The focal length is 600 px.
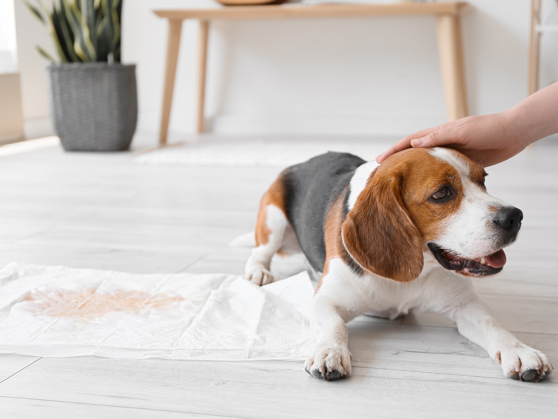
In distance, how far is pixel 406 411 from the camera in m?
1.11

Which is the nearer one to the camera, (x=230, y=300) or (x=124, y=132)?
(x=230, y=300)

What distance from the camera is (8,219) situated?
2673mm

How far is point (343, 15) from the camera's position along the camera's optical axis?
446 cm

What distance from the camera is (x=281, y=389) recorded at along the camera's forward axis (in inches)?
47.3

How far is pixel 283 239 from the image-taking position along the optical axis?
78.2 inches

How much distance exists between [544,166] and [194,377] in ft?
10.1

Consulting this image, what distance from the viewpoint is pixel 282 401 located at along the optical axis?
1154 millimetres

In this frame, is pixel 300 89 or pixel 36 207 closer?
pixel 36 207

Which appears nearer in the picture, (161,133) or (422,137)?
(422,137)

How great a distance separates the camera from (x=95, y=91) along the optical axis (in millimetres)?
4528

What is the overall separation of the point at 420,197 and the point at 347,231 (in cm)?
18

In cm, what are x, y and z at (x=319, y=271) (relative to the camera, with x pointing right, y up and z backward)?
(12, -18, -176)

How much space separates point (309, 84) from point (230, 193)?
259cm

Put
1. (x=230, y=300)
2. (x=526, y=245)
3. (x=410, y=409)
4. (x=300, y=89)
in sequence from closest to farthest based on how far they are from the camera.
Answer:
1. (x=410, y=409)
2. (x=230, y=300)
3. (x=526, y=245)
4. (x=300, y=89)

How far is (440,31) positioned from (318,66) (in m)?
1.25

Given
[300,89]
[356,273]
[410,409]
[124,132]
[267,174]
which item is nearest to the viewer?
[410,409]

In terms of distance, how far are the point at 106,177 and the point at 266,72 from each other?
93.0 inches

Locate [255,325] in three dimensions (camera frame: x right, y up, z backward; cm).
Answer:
(-6, -29, -149)

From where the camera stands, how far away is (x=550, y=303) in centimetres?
164

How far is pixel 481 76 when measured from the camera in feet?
16.5

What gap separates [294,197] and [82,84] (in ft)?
10.3

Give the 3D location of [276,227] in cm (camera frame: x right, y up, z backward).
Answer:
(-1, -6, -195)
